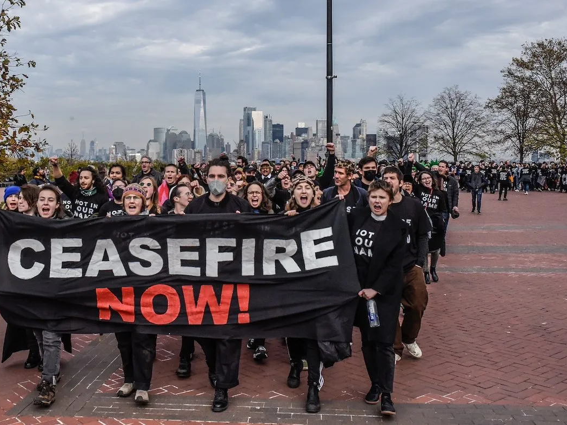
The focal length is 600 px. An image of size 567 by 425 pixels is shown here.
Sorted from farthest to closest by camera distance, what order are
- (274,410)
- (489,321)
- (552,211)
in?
(552,211), (489,321), (274,410)

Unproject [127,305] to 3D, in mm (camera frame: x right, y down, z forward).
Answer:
(-1394, 837, 5360)

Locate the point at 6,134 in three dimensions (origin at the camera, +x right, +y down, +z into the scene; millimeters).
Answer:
(-5007, -1406, 10722)

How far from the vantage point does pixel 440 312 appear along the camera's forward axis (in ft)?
27.6

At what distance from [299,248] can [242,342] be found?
238cm

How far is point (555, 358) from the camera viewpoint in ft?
21.1

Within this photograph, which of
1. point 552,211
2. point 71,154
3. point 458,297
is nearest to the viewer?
point 458,297

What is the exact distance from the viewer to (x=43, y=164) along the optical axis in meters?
18.3

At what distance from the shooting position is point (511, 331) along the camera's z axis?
7410 mm

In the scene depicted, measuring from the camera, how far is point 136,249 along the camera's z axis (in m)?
5.44

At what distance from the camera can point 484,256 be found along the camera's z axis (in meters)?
13.3

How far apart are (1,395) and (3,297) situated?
0.90 m

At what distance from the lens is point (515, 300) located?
357 inches

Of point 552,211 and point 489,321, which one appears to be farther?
point 552,211

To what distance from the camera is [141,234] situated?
5.45 metres

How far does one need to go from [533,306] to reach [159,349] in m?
5.27

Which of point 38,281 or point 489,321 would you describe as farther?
point 489,321

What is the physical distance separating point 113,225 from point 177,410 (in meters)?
1.73

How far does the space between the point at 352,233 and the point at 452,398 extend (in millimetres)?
1685

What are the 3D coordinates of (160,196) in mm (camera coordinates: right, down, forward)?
(-2071, -263, 10078)

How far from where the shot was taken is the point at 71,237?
5.45m

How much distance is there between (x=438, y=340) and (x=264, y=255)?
9.32ft
